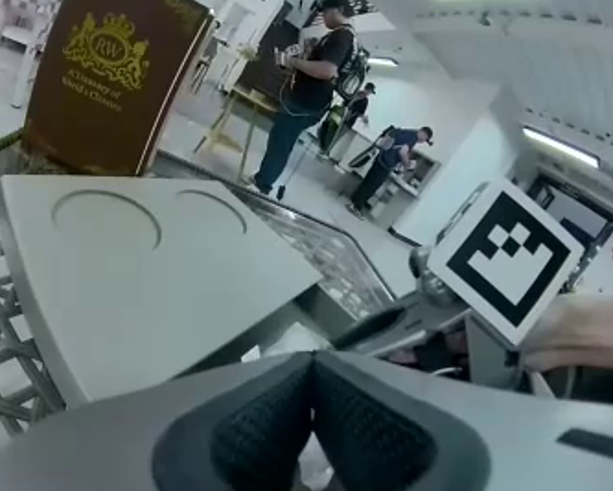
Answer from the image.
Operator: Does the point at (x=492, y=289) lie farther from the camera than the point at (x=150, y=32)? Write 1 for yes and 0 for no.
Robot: 0
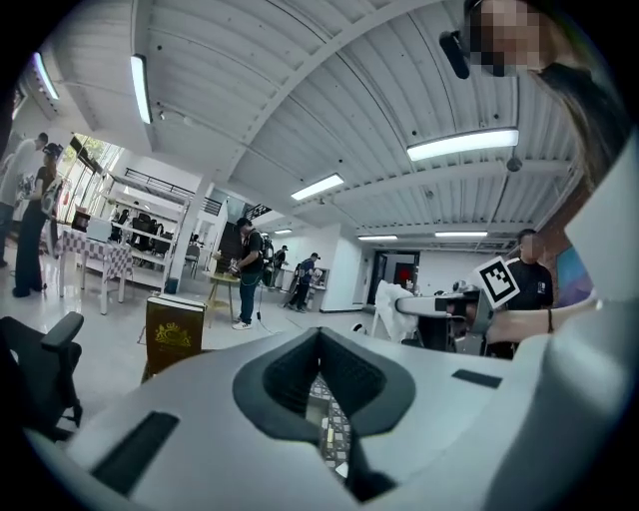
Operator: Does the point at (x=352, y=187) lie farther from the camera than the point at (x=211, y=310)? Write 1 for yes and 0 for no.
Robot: 1
